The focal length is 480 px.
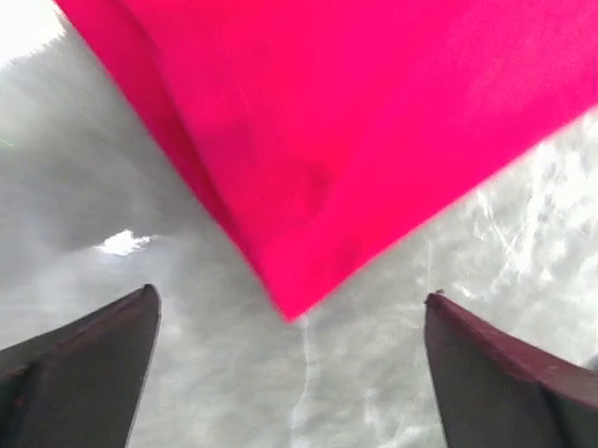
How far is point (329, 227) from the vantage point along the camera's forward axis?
214 mm

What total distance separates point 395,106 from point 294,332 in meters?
0.114

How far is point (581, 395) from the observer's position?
0.072 m

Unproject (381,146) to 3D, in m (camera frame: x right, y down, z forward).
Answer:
(0.036, -0.034, 0.209)

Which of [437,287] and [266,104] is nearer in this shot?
[266,104]

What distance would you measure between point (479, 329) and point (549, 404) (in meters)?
0.040

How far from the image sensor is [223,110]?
18.0cm

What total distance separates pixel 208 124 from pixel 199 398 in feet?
0.420

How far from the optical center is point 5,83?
155 millimetres

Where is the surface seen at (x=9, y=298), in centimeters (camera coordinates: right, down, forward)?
(-10.8, 2.8, 17.7)

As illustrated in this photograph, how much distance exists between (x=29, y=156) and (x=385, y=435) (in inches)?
9.39

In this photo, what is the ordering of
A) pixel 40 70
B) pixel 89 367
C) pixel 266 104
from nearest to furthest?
pixel 89 367, pixel 40 70, pixel 266 104

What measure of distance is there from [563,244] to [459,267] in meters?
0.075

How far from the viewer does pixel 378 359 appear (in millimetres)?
256

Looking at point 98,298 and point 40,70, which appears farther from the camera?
point 98,298

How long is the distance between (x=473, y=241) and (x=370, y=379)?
0.093 meters

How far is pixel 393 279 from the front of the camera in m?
0.240

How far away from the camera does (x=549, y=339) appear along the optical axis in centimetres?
30.4

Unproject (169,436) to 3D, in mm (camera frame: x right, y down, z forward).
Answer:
(-62, 102, 225)

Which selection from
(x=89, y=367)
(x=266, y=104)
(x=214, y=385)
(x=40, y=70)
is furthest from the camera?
(x=214, y=385)

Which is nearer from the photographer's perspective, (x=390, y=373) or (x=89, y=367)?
(x=89, y=367)

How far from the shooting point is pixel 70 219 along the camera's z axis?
0.176 m

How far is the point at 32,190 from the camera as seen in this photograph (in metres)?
0.168
